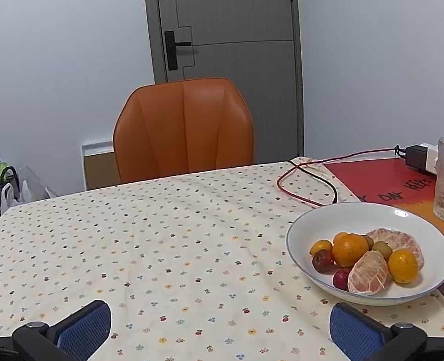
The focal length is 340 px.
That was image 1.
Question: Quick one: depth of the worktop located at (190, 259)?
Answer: 45 centimeters

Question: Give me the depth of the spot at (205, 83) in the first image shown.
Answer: 122 centimeters

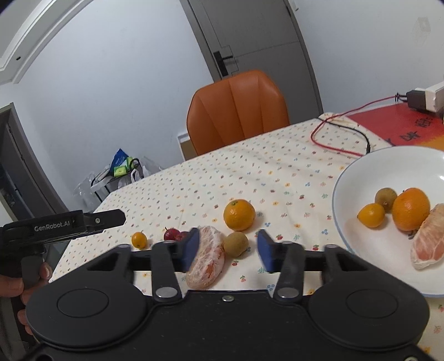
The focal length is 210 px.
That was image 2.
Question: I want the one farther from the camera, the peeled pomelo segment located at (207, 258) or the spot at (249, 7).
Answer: the spot at (249, 7)

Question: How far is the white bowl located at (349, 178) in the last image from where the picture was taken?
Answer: 21 centimeters

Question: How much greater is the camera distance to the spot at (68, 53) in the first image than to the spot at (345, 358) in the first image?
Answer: 156 centimeters

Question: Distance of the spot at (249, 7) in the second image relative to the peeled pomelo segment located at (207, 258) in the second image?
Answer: 196 centimeters

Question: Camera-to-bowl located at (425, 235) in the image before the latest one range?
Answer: 39 centimeters

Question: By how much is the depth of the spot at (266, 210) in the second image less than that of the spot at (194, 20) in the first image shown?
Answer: 161 centimeters

